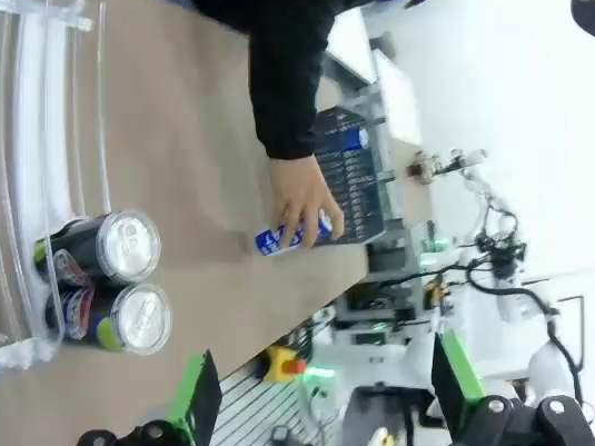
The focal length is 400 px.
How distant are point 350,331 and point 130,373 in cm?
283.8

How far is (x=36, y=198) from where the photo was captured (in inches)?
13.81

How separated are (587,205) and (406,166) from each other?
9.250ft

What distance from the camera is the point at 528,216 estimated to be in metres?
4.181

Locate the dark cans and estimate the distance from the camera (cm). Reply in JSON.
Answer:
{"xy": [130, 247], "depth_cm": 29.4}

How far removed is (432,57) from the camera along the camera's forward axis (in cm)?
451.3

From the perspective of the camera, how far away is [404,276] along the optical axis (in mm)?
2591

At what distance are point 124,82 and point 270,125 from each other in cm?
21.9

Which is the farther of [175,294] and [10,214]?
[175,294]

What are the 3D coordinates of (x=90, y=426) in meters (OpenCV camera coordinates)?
(-0.229, 0.218, 0.360)

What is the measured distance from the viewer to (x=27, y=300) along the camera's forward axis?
0.327 meters

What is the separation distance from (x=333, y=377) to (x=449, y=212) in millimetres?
3924

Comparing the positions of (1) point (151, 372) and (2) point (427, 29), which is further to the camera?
(2) point (427, 29)

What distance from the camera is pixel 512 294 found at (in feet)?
3.408

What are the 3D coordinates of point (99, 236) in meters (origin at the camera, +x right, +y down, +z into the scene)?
(-0.147, 0.009, 0.275)

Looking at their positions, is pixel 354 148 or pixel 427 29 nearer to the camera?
pixel 354 148

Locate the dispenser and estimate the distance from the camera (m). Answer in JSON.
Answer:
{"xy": [18, 166], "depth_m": 0.336}

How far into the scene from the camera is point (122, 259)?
0.285 metres

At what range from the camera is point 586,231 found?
385.2 cm
